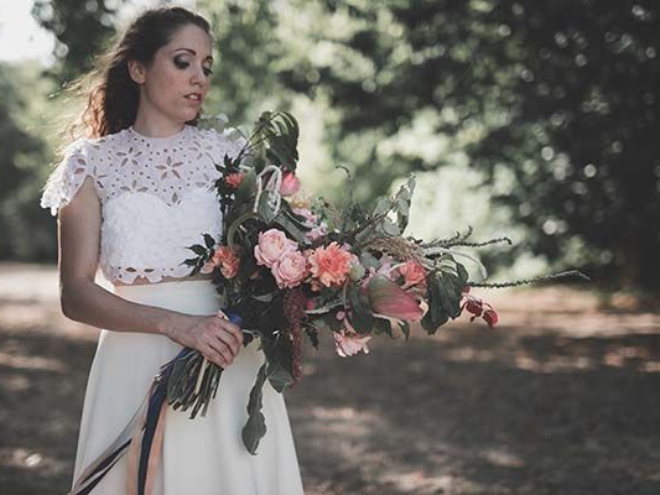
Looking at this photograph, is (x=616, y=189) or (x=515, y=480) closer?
(x=515, y=480)

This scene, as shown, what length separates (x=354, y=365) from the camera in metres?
9.65

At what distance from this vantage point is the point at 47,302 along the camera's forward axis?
593 inches

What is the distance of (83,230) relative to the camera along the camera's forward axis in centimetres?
276

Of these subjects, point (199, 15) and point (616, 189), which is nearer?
point (199, 15)

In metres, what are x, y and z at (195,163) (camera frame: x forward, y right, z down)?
(2.92, -0.42, -0.26)

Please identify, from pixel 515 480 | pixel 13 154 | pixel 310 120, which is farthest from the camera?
pixel 13 154

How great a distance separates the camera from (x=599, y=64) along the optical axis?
7.99m

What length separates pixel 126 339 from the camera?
288cm

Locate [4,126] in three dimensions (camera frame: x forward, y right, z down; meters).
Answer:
(29.82, -10.42, -3.86)

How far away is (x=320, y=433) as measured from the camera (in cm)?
696

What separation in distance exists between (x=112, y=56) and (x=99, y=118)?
214mm

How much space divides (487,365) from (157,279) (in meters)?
6.93

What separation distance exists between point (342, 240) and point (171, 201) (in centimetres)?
55

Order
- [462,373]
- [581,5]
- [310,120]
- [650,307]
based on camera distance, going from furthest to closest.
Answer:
[310,120]
[650,307]
[462,373]
[581,5]

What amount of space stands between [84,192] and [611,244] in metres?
7.44

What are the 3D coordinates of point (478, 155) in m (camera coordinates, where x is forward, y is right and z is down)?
(9.78, 1.55, -0.96)

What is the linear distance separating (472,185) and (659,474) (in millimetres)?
6294

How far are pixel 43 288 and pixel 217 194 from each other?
15.3 m

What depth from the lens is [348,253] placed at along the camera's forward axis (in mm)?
2583

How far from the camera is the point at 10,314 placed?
13358mm

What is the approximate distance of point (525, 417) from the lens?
719 centimetres
